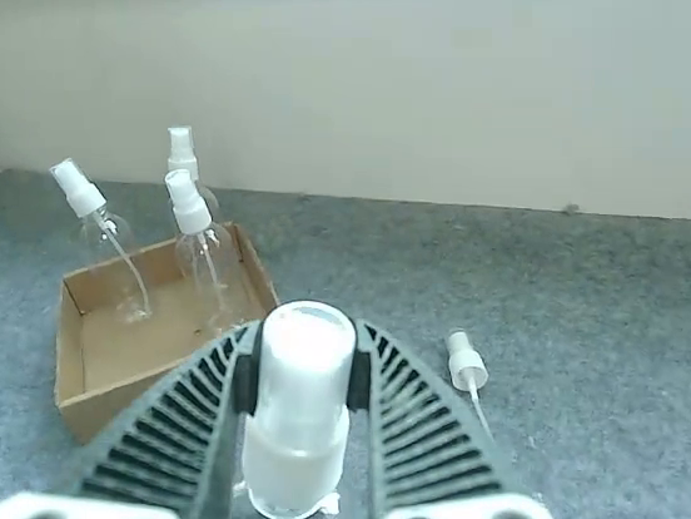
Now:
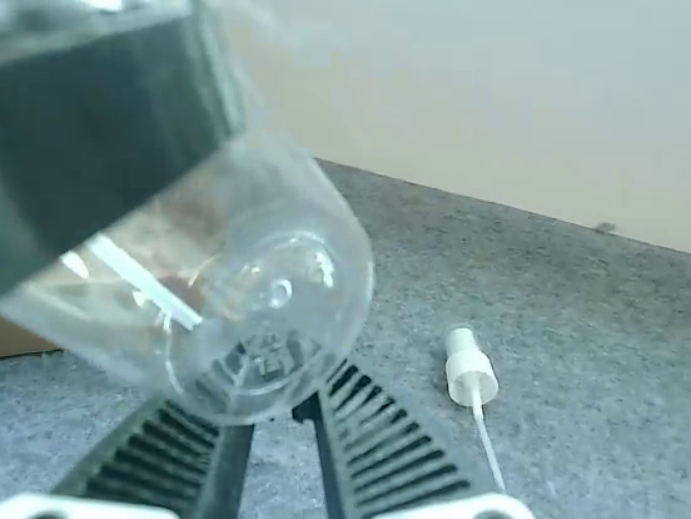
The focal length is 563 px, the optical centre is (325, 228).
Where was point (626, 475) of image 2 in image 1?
[588, 420]
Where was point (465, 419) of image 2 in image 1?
[466, 401]
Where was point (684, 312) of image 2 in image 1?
[635, 275]
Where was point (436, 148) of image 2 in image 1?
[418, 172]
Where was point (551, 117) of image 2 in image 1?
[504, 133]
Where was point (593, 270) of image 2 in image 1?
[561, 252]
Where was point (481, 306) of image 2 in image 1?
[473, 306]
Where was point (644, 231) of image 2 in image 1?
[600, 207]
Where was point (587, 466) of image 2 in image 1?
[559, 418]
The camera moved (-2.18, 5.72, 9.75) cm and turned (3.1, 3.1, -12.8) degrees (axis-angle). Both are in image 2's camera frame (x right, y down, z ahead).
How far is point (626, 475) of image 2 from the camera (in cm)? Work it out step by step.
In image 1: (588, 420)
Lens distortion: small
With the camera's turn undone = (588, 420) rotated by (-3.1, -3.1, 12.8) degrees = (505, 501)
Shift in x = 505 − 626 = -121 px
Pixels from centre = 505 − 325 = 180 px
Depth = (focal length × move right − pixels from centre × move ahead) ÷ shift = (563 × (-2.18) − 180 × 9.75) ÷ (-121) = (-1227.34 − 1755) ÷ (-121) = -2982.34 ÷ (-121) = 24.6 cm
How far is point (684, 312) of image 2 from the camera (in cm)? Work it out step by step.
In image 1: (635, 275)
Lens distortion: small
With the camera's turn undone = (635, 275) rotated by (-3.1, -3.1, 12.8) degrees = (578, 367)
Shift in x = 578 − 684 = -106 px
Pixels from centre = 578 − 325 = 253 px
Depth = (focal length × move right − pixels from centre × move ahead) ÷ shift = (563 × (-2.18) − 253 × 9.75) ÷ (-106) = (-1227.34 − 2466.75) ÷ (-106) = -3694.09 ÷ (-106) = 34.8 cm
